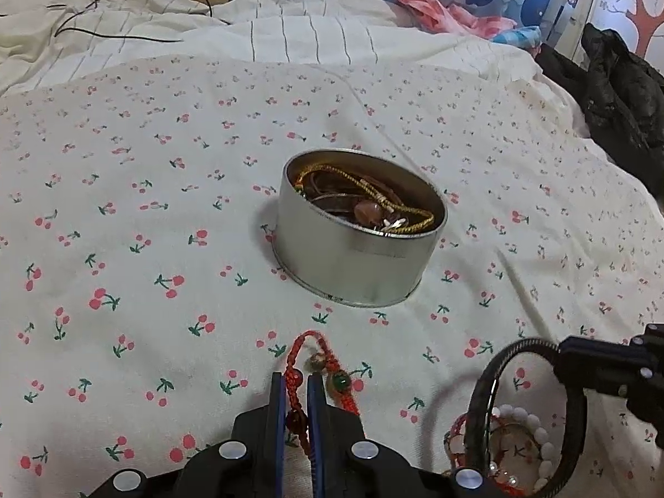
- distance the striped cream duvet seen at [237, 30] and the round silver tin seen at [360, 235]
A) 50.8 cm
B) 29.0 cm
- A
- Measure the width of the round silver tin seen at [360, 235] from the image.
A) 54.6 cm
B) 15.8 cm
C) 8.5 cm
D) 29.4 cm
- C
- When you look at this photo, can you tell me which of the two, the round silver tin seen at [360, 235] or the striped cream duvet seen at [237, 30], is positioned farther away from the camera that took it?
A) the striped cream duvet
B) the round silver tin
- A
